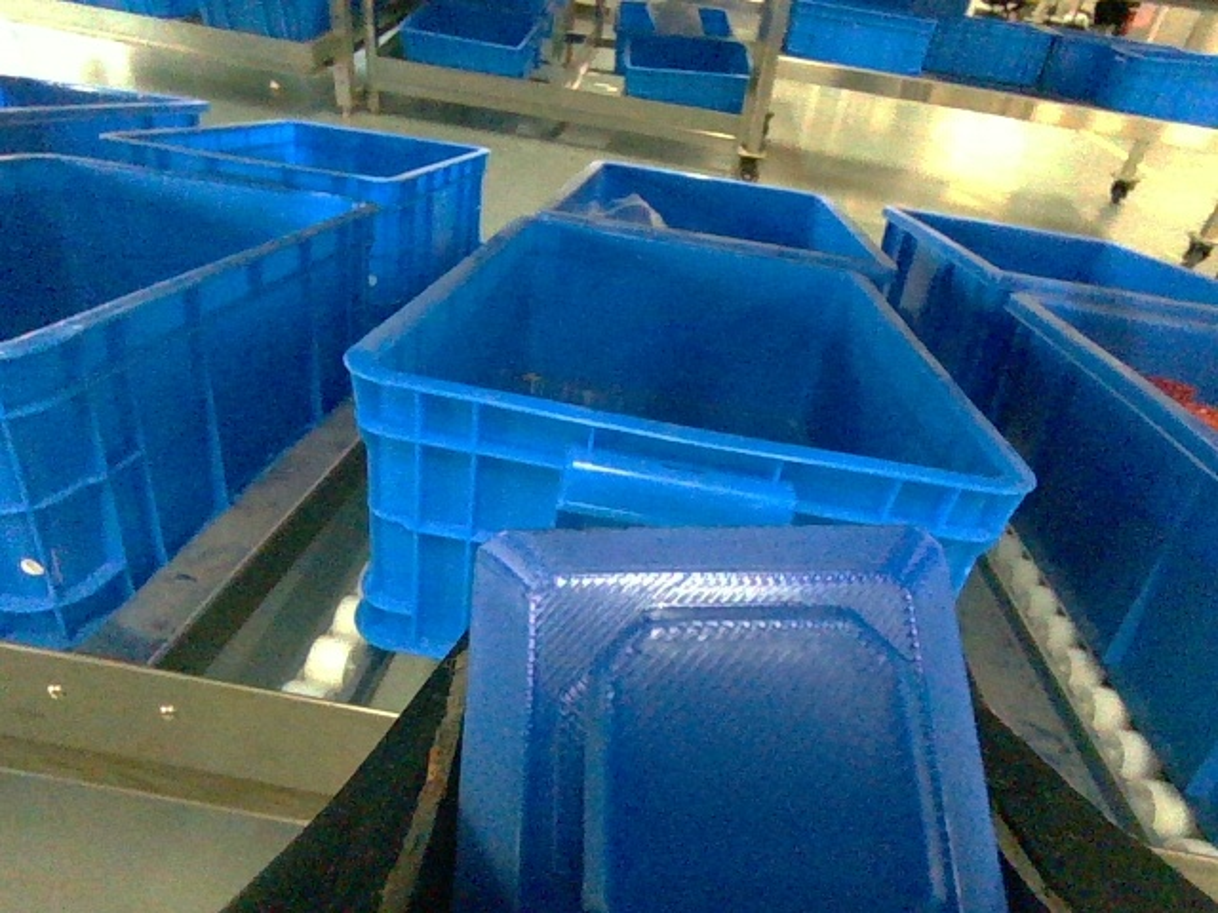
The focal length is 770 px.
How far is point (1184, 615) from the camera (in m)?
0.437
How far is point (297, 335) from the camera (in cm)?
58.3
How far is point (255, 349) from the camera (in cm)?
52.3
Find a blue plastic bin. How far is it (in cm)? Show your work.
Position in the image: (649, 664)
Endpoints: (465, 719), (971, 719)
Span in pixels = 971 - 465 = 506 px
Real span ≈ 4.4 cm
Depth = focal length × real span / span in pixels = 770 × 4.4 / 506 = 6.7 cm
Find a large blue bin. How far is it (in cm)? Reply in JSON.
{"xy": [962, 267], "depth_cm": 81.4}
